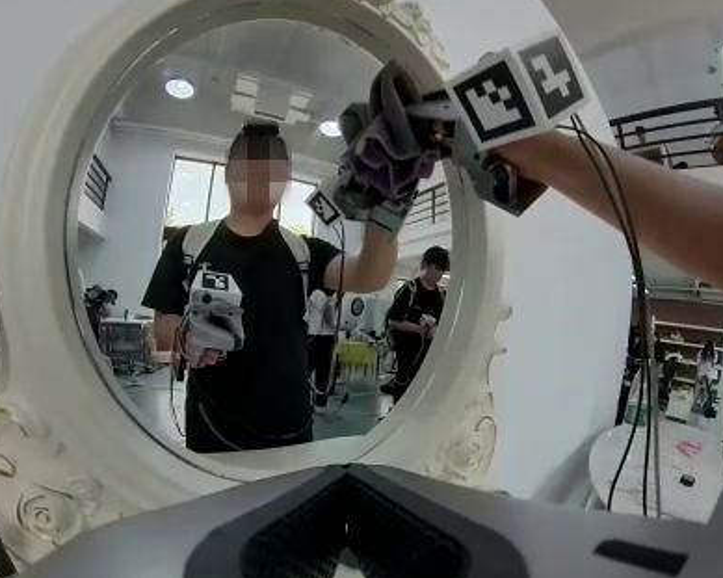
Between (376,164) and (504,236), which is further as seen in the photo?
(504,236)

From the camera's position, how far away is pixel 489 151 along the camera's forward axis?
247 millimetres

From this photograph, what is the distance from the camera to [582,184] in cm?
23.1

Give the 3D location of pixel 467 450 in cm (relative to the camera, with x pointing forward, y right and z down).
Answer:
(35.9, 16.0, 23.4)

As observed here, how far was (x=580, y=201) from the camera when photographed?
9.74 inches

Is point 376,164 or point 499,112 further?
point 376,164

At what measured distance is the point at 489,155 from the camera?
249 mm

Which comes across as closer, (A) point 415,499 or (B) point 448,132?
(A) point 415,499

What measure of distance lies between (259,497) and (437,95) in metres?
0.385

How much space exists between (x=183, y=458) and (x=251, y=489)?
211 millimetres

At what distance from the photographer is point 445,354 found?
14.74 inches

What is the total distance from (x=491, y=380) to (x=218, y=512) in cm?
42.2

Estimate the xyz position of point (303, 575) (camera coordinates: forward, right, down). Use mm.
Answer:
(61, -18, 91)

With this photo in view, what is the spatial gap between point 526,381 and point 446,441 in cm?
21.9

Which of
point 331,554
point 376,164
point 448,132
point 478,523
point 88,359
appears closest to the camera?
point 478,523

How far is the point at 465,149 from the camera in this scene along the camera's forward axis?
0.796 ft

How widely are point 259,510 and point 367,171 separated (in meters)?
0.345

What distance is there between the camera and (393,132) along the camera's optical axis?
29.7cm

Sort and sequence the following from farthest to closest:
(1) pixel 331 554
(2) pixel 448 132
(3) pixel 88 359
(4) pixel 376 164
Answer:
(4) pixel 376 164
(2) pixel 448 132
(3) pixel 88 359
(1) pixel 331 554

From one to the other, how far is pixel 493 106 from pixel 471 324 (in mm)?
262

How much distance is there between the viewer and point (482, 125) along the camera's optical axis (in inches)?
8.18

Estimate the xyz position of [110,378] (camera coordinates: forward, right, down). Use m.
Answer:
(0.188, -0.224, 0.072)

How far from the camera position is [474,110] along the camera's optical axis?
0.668ft
